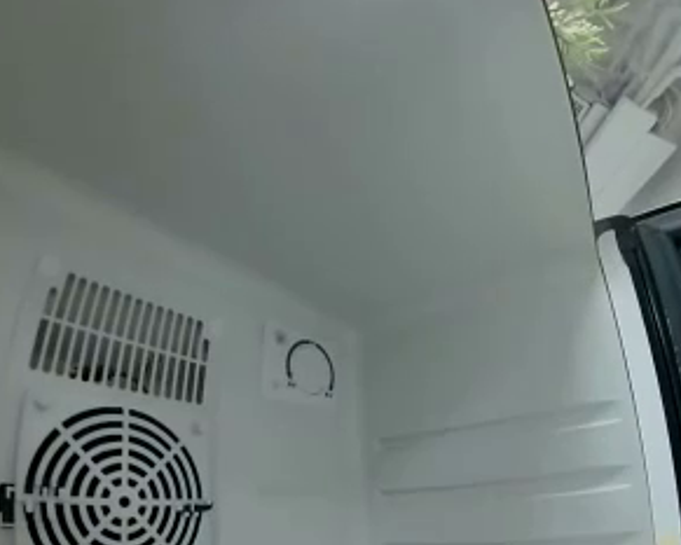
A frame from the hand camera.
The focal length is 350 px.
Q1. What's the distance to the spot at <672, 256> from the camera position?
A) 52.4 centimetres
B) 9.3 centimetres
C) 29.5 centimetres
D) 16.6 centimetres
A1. D

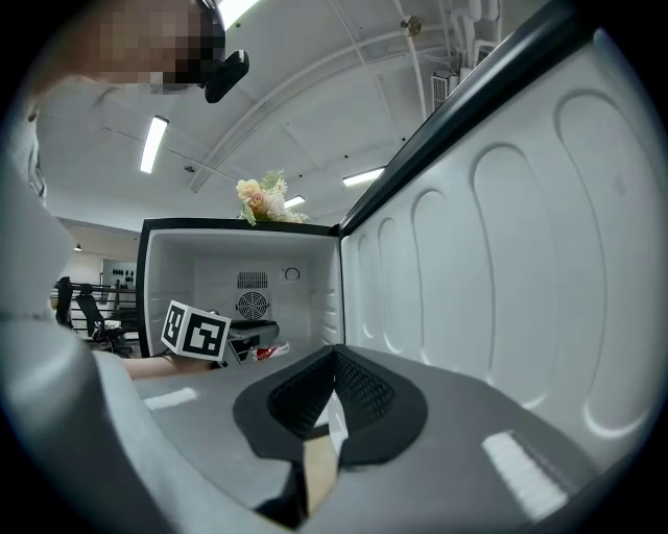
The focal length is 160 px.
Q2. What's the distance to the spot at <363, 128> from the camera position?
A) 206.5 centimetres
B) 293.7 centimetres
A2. A

